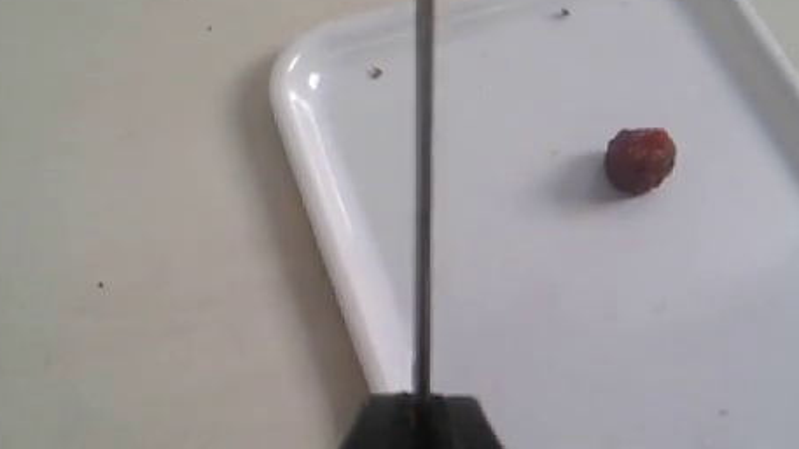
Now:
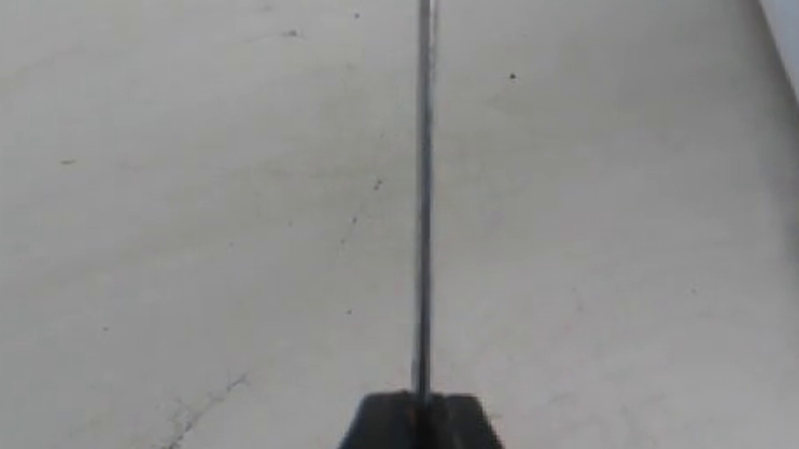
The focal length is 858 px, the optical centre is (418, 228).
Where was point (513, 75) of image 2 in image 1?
[100, 284]
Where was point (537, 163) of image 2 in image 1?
[119, 362]
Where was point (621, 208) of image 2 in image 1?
[195, 398]
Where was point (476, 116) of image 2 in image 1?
[63, 322]
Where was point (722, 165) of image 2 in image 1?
[283, 352]
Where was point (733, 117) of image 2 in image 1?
[292, 311]
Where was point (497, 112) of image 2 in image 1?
[83, 317]
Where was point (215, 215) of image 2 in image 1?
out of view
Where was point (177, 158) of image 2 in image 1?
out of view
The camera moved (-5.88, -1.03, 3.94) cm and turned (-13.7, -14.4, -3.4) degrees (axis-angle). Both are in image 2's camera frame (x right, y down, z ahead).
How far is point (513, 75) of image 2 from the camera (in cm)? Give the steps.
Same point in image 1: (100, 284)
Lens distortion: small
Corrected for the turn = (100, 284) rotated by (13.7, 14.4, 3.4) degrees = (330, 67)
Disparity in x = 330 − 513 = -183 px
Pixels from centre = 330 − 418 = -88 px
Depth = (focal length × move right − pixels from centre × move ahead) ÷ disparity = (858 × (-5.88) − (-88) × 3.94) ÷ (-183) = (-5045.04 − (-346.72)) ÷ (-183) = -4698.32 ÷ (-183) = 25.7 cm
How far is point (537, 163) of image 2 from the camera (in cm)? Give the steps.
Same point in image 1: (119, 362)
Lens distortion: small
Corrected for the turn = (119, 362) rotated by (13.7, 14.4, 3.4) degrees = (347, 142)
Disparity in x = 347 − 537 = -190 px
Pixels from centre = 347 − 418 = -71 px
Depth = (focal length × move right − pixels from centre × move ahead) ÷ disparity = (858 × (-5.88) − (-71) × 3.94) ÷ (-190) = (-5045.04 − (-279.74)) ÷ (-190) = -4765.3 ÷ (-190) = 25.1 cm
